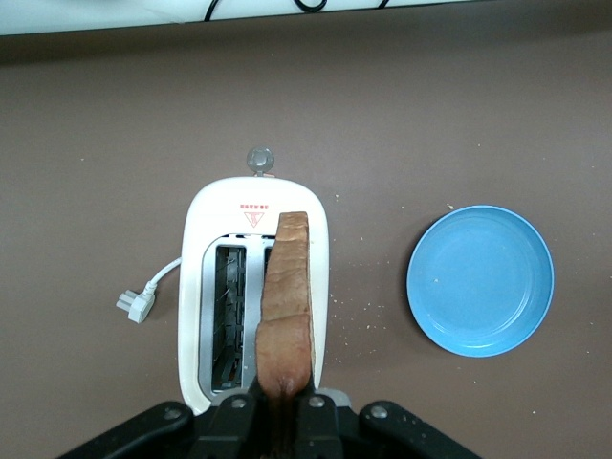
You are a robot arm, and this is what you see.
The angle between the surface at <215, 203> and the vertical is 81 deg.
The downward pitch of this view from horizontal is 86 deg.
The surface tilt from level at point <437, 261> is 6 deg.
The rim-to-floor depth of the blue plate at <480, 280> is 2 cm.
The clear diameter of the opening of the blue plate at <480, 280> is 19 cm.
